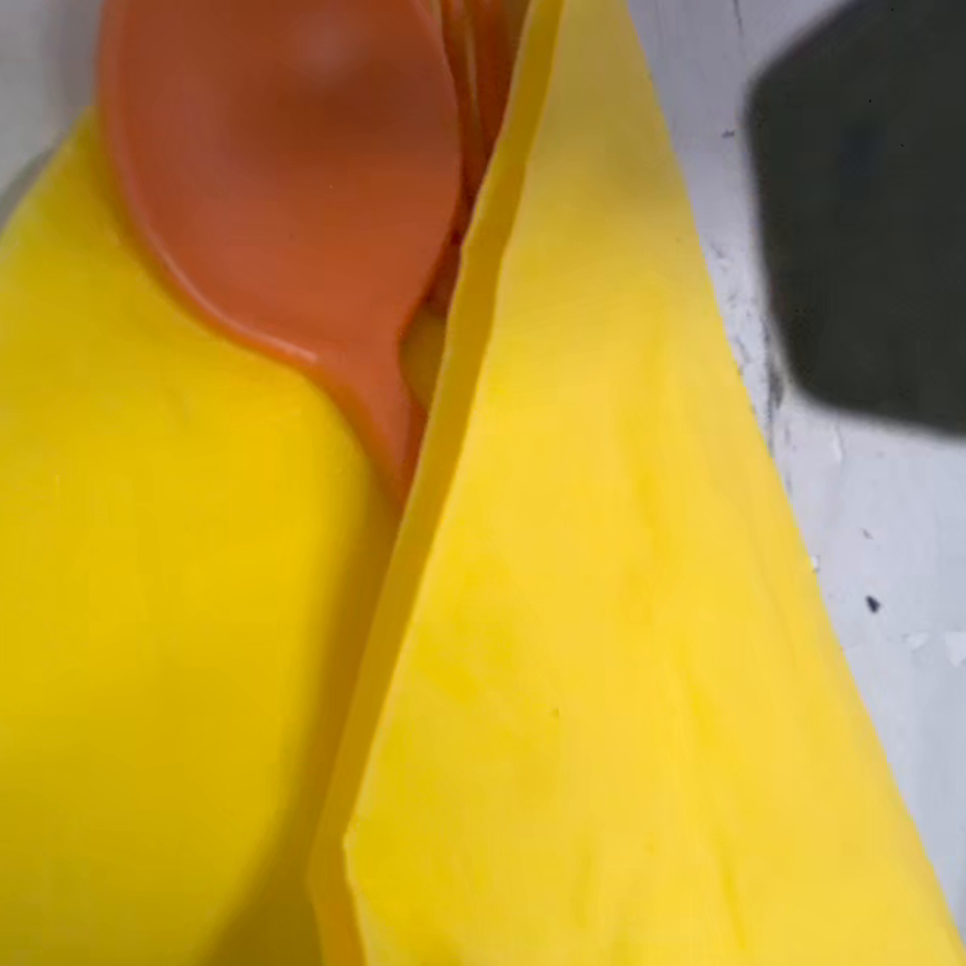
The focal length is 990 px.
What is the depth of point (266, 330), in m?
0.10
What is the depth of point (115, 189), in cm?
10.1
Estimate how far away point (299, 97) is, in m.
0.10
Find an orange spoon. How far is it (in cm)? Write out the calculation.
Location: (283, 132)
Endpoints: (109, 150), (456, 207)
Apparent span = √((456 - 109)² + (207 - 150)²) = 352 px
Physical span ≈ 3.7 cm
Depth = focal length × physical span / apparent span = 990 × 3.7 / 352 = 10.4 cm
